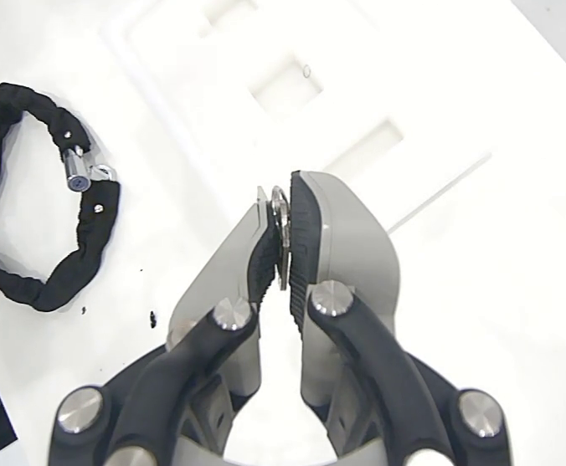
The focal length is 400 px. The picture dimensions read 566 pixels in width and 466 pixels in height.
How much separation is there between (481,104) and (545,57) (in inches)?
2.69

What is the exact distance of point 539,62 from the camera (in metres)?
0.31

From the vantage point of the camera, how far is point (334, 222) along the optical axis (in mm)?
94

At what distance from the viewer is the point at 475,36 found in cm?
32.1

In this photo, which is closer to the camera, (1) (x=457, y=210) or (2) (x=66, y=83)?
(1) (x=457, y=210)

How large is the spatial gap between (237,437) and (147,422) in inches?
12.52

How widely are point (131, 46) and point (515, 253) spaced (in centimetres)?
37.2

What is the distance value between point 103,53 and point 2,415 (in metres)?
0.66

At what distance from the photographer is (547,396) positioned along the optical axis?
297mm

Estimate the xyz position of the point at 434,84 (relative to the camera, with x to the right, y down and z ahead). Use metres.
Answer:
(0.125, -0.124, 0.322)

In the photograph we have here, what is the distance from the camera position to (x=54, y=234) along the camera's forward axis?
1.319 feet

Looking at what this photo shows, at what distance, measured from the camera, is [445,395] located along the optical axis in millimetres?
77

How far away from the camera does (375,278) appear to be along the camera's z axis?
0.314ft

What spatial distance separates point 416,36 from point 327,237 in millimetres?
310

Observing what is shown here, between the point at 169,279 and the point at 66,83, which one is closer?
the point at 169,279

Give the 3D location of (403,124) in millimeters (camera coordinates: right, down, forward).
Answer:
(92, -84, 303)

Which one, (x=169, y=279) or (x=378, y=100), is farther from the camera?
(x=169, y=279)

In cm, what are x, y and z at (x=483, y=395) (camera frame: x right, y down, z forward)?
(3.6, 3.0, 7.3)

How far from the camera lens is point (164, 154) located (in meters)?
0.38

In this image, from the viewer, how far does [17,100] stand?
38.7cm

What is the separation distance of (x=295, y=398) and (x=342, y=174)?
19.0 cm

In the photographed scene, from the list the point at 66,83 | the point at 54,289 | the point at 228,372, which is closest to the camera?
the point at 228,372

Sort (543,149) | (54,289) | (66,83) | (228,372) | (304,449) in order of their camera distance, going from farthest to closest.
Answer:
(66,83)
(54,289)
(304,449)
(543,149)
(228,372)
